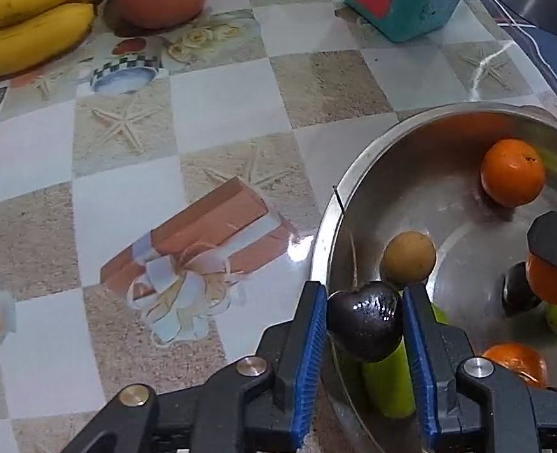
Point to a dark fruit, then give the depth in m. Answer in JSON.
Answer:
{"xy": [517, 292], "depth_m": 0.174}

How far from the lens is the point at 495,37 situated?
271 millimetres

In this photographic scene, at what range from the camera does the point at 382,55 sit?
0.25 m

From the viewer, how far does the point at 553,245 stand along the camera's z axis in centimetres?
11.6

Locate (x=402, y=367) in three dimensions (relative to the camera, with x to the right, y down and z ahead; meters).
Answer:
(0.048, 0.058, 0.146)

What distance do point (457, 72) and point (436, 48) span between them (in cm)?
2.8

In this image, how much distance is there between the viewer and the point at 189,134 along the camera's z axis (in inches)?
8.63

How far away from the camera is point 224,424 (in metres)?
0.07

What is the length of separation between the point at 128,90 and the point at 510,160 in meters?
0.24

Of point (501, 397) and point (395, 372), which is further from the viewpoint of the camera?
point (395, 372)

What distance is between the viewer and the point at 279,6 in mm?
269

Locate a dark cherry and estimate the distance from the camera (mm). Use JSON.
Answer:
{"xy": [366, 327], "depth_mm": 116}

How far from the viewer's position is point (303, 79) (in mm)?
238

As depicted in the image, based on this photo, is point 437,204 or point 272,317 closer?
point 272,317

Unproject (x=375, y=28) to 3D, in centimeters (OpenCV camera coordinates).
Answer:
(7.0, -15.2, 26.5)

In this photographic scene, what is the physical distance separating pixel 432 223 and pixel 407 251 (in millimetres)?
39

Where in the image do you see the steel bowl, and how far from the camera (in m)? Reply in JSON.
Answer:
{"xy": [347, 188], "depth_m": 0.175}

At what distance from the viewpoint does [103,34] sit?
0.843 feet

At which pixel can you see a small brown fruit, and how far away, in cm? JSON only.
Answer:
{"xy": [407, 257], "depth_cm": 17.6}

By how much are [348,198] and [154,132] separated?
0.403ft

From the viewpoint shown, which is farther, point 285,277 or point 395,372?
point 285,277
